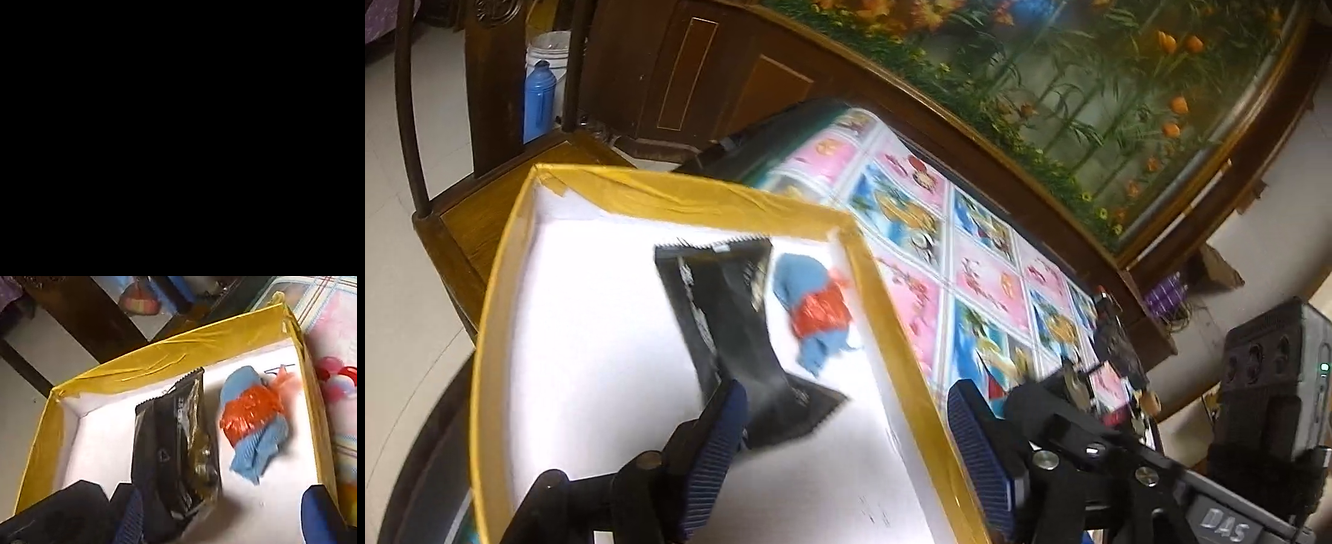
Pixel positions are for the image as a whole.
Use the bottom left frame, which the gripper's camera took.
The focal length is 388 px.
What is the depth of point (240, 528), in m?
0.226
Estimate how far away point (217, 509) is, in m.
0.241
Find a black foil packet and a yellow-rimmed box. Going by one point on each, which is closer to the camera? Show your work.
Black foil packet: pixel (172, 461), depth ≈ 23.5 cm
Yellow-rimmed box: pixel (176, 350), depth ≈ 30.9 cm
Compare the depths: 23.5 < 30.9
Answer: black foil packet
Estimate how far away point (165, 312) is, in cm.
213.4
